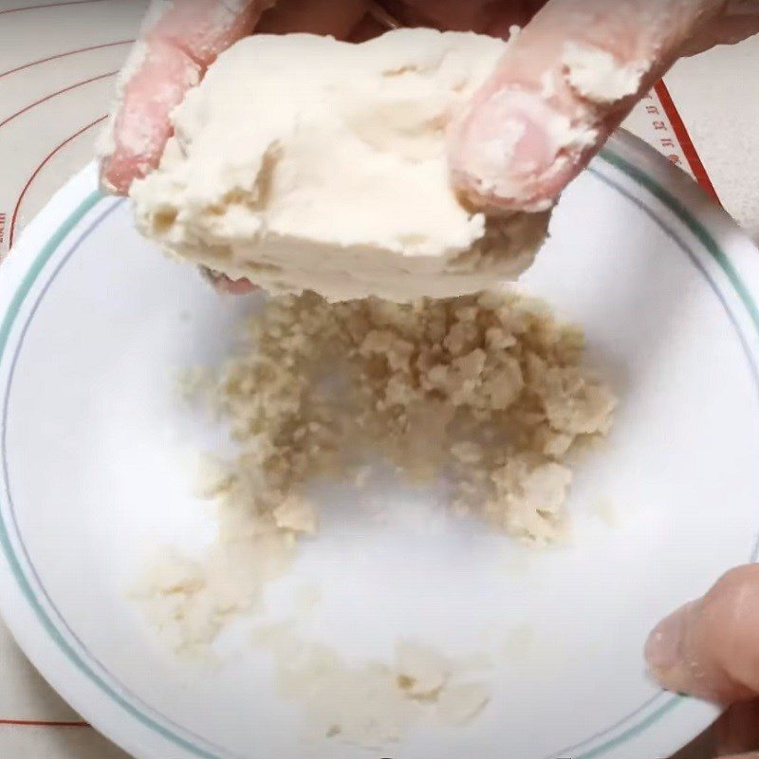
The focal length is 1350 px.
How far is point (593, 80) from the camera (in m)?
0.287
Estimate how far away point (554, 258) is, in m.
0.417
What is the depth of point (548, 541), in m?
0.377
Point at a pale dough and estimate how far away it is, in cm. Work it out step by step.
Position in the image: (333, 171)
Edge pixels: (162, 159), (546, 213)
Size in the image = sqrt((546 - 162)^2 + (213 - 159)^2) = 388 px
Physical size ≈ 8.5 cm
Distance from the camera = focal length * physical size / size in the image = 1350 * 8.5 / 388 = 29.6 cm
